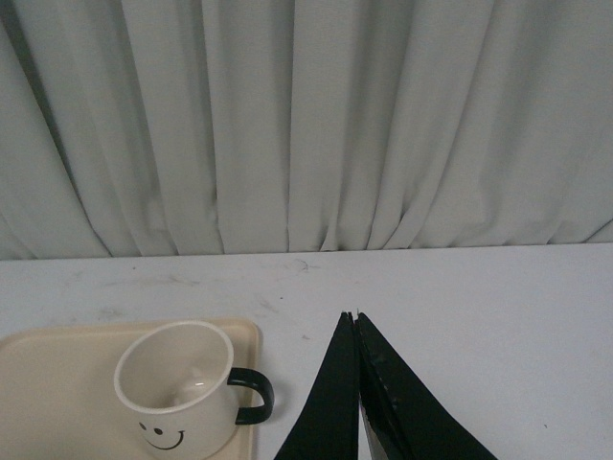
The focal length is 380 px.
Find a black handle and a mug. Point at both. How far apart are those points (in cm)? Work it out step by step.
Black handle: pixel (243, 378), depth ≈ 31.2 cm
Mug: pixel (175, 374), depth ≈ 37.8 cm
Difference in the image plane ≈ 8.2 cm
Depth difference = 37.8 − 31.2 = 6.6 cm
Distance = √(difference in the image plane² + depth difference²) = √(8.2² + 6.6²) = 10.5 cm
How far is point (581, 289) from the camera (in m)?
0.53
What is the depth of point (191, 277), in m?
0.56
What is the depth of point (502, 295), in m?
0.52
